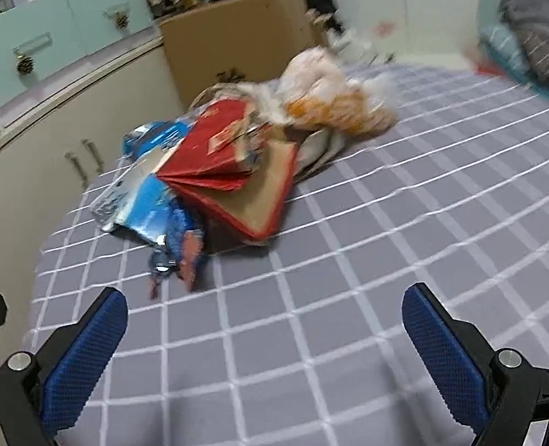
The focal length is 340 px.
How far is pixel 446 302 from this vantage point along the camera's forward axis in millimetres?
166

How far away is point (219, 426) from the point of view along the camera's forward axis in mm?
145

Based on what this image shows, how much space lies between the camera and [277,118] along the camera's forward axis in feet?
0.851

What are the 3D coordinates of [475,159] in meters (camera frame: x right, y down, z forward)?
(0.167, -0.049, 0.247)

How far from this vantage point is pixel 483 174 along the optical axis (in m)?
0.230

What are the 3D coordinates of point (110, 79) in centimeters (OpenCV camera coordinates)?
(-49.2, -42.2, 87.5)

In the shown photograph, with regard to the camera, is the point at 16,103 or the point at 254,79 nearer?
the point at 16,103

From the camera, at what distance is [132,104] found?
973 mm

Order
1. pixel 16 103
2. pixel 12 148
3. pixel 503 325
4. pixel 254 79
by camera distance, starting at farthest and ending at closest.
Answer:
pixel 254 79 > pixel 16 103 > pixel 12 148 > pixel 503 325

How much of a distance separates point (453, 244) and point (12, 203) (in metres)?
0.829

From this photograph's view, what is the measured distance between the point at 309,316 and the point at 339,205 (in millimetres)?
95

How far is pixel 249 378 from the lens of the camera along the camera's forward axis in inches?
6.41

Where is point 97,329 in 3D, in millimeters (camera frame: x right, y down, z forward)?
(-51, 32, 88)

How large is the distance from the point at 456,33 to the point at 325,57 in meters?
1.556

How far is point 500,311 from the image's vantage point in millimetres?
150

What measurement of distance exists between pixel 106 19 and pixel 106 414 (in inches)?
46.41

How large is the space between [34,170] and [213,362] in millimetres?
760

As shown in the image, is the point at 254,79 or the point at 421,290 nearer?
the point at 421,290

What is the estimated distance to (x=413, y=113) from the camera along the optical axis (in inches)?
12.92

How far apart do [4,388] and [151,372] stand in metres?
0.130

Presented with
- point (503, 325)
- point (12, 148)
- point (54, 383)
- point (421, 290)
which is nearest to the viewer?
point (54, 383)

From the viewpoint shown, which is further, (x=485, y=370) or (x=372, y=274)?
(x=372, y=274)

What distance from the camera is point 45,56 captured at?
2.376ft
